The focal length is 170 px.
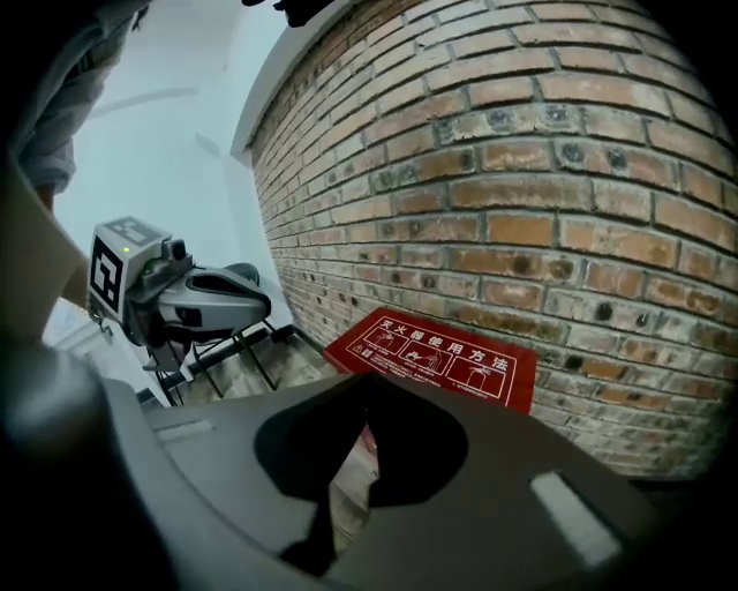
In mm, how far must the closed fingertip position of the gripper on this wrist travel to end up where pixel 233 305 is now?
123

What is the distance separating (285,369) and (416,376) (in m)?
1.041

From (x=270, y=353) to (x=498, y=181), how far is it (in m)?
1.500

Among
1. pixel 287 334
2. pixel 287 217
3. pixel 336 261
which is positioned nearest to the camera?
pixel 336 261

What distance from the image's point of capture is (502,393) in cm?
18.6

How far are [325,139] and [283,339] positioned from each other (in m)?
1.372

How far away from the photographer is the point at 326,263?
0.656 metres

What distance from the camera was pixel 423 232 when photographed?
349mm

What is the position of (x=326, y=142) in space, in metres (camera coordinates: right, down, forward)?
(-0.131, -0.454, 0.427)

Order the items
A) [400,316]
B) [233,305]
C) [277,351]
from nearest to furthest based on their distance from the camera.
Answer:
[233,305] → [400,316] → [277,351]

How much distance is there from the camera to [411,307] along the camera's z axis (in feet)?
1.479

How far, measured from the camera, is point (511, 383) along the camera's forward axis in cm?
19.2

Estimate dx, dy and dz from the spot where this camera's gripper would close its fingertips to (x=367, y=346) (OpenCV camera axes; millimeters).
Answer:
(2, 57, 229)

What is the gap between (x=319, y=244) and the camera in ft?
2.105

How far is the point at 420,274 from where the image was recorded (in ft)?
1.295

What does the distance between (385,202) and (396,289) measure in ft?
0.727

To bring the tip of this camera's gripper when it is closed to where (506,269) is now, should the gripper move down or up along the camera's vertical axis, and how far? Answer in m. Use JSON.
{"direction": "up", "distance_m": 0.092}

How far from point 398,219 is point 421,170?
118mm

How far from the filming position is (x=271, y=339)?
1333 millimetres

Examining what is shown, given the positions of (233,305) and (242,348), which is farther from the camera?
(242,348)

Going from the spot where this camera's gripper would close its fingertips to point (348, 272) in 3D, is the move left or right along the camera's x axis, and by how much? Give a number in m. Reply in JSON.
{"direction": "left", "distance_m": 0.064}

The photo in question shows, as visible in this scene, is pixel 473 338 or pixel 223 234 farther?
pixel 223 234

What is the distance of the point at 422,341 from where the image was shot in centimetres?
31.6

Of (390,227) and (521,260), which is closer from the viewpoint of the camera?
(521,260)

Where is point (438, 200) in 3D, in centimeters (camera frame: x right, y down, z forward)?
(13.3, -17.6, 30.1)

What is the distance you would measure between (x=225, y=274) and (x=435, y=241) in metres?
0.362

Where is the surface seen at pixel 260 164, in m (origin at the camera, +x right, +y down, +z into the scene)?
(-0.672, -0.776, 0.818)
